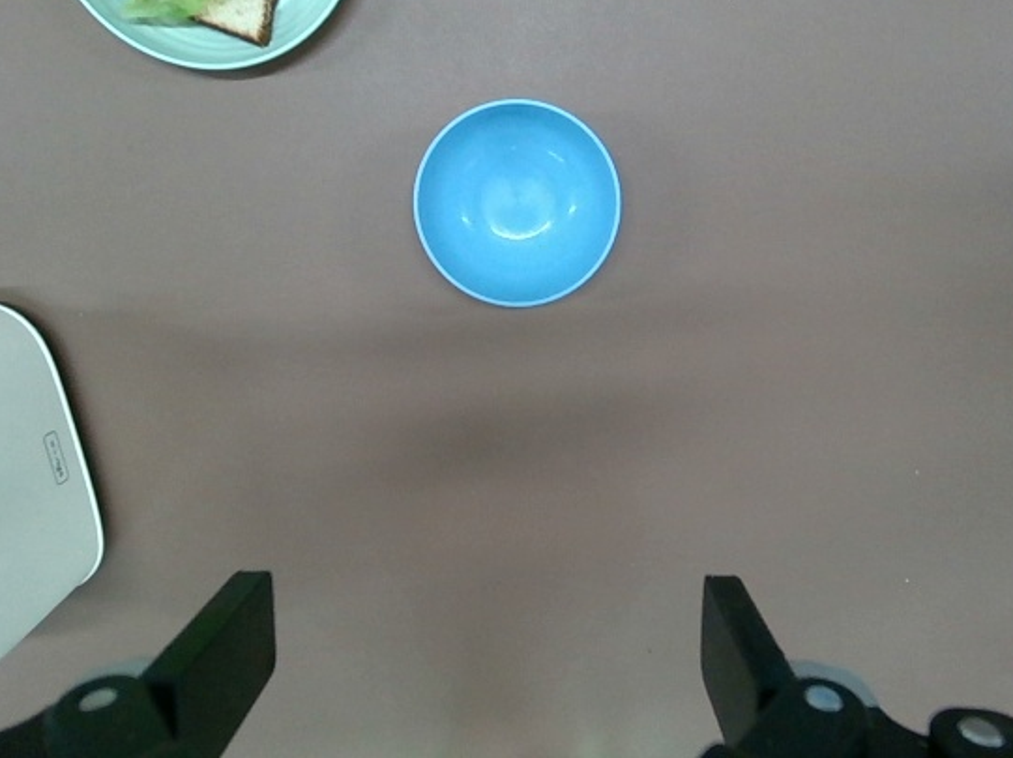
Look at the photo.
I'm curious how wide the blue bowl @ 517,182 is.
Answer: 13.5 cm
